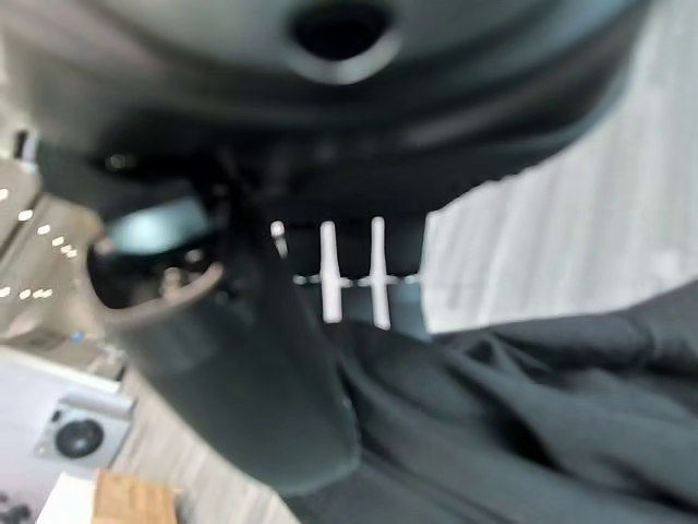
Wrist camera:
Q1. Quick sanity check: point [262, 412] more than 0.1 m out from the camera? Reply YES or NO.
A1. NO.

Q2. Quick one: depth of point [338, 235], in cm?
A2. The depth is 11.6 cm.

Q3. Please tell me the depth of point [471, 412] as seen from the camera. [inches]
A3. Estimated at 4.5 in.

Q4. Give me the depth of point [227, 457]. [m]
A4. Depth: 0.084 m.

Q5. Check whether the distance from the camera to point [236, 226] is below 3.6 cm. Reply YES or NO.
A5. NO.

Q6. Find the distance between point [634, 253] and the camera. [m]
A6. I'd estimate 0.664 m.

